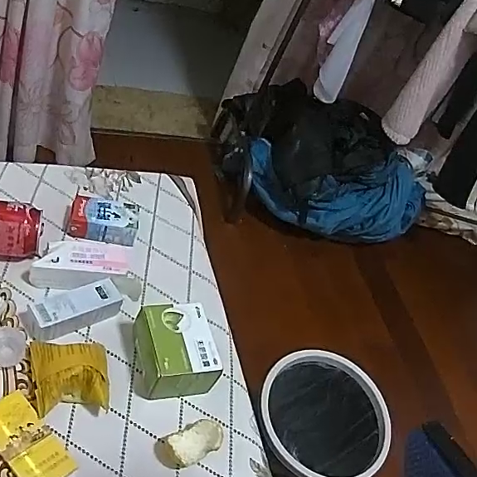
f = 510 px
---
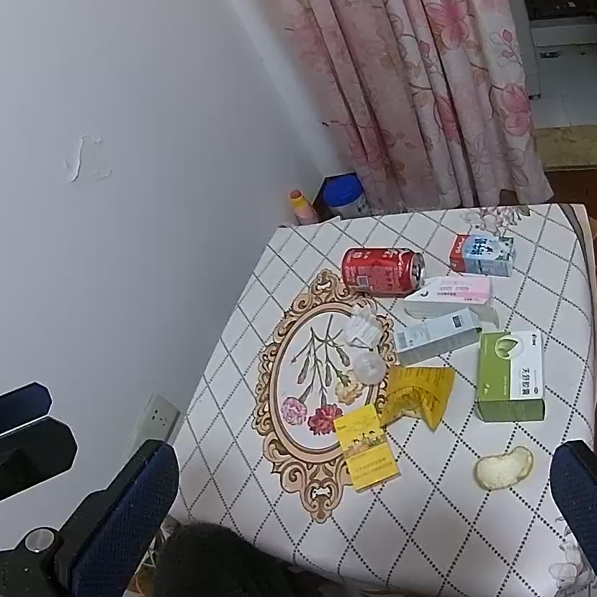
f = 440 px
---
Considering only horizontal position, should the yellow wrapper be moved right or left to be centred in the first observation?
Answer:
Right
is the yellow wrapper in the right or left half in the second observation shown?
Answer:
Right
